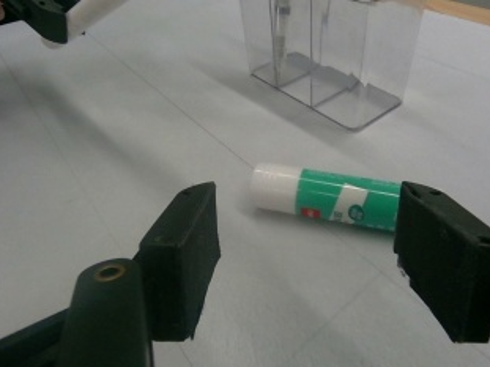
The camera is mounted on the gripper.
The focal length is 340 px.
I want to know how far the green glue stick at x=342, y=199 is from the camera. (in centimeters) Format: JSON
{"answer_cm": 17.0}
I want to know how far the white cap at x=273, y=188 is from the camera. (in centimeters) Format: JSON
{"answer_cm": 17.9}
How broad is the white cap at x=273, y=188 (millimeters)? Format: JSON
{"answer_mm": 25}
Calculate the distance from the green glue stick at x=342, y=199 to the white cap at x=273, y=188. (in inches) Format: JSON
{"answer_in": 1.4}
